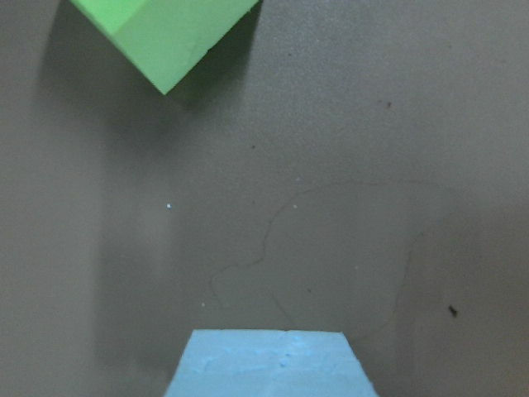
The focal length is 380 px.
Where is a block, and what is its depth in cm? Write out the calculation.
Position in the image: (228, 363)
Edges: (179, 363), (359, 363)
Size in the image = 359 − 179 = 180 px
Physical size ≈ 6.2 cm
Distance from the camera = focal length × physical size ÷ size in the image = 380 × 6.2 ÷ 180 = 13.1 cm
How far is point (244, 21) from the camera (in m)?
0.159
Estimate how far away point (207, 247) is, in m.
0.160
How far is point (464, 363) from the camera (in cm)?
16.2
